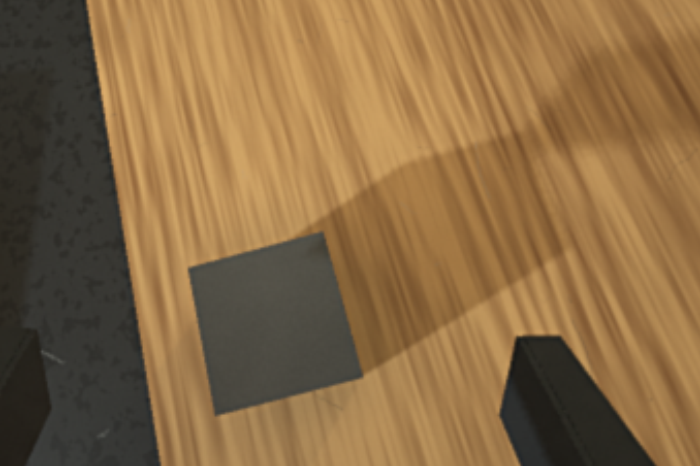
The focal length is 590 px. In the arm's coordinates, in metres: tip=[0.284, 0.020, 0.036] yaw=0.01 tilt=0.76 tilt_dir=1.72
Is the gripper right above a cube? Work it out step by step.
Cube: at (273, 324)
Where the gripper would land if lowered vertically: (294, 371)
Gap right in the image ≈ -0.006 m
Gap up in the image ≈ 0.011 m
Image right, in the arm's axes = (cos(yaw), sin(yaw)) = (cos(0.01), sin(0.01)) = (1.000, 0.010)
Image up, in the arm's axes = (-sin(yaw), cos(yaw)) = (-0.010, 1.000)
Move = gap right × image right + gap up × image up = -0.006 × (1.000, 0.010) + 0.011 × (-0.010, 1.000) = (-0.006, 0.011) m
Target = tip + move = (0.284, 0.020) + (-0.006, 0.011) = (0.278, 0.031) m
Length of the move = √((-0.006)² + 0.011²) = 0.013 m
Lined up (within 0.02 m)? 0.013 < 0.02, so yes
